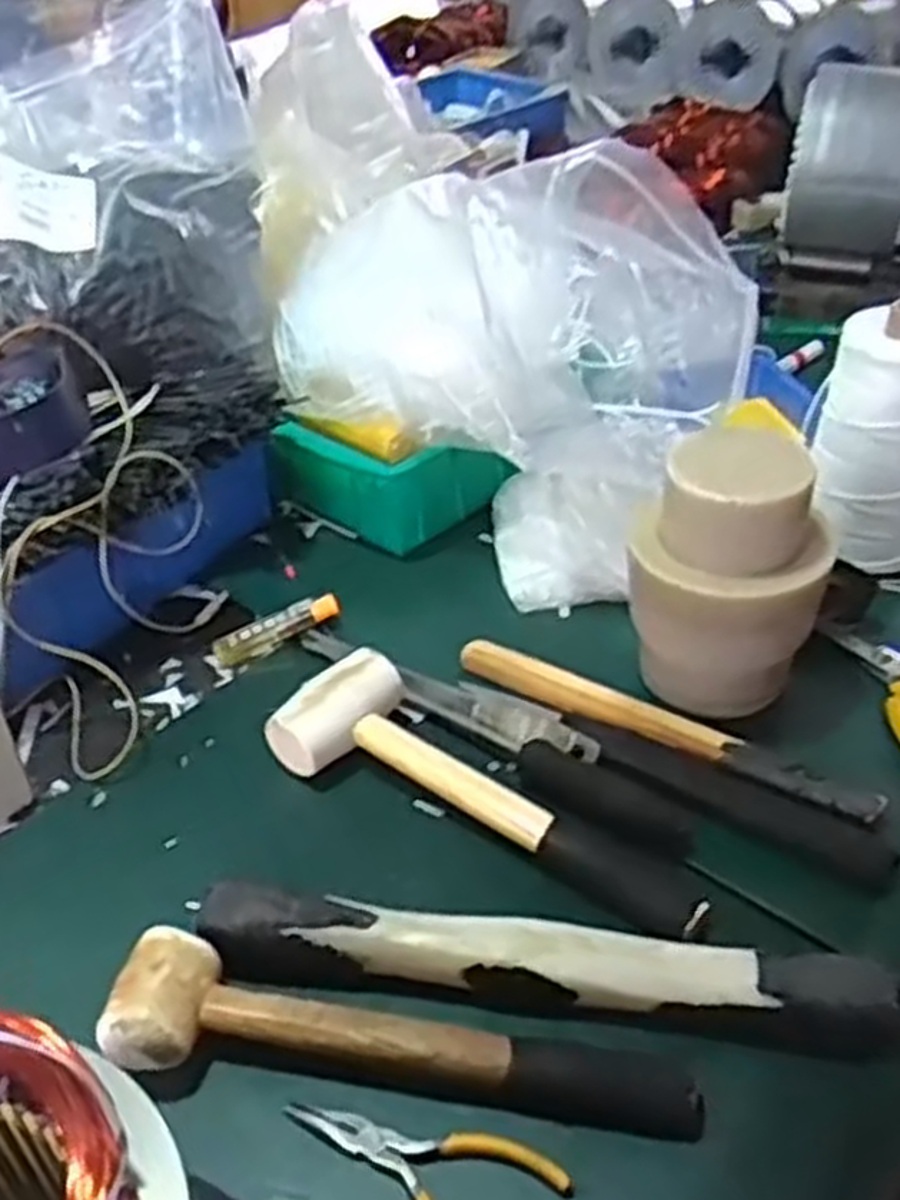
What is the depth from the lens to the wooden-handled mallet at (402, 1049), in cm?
50.6
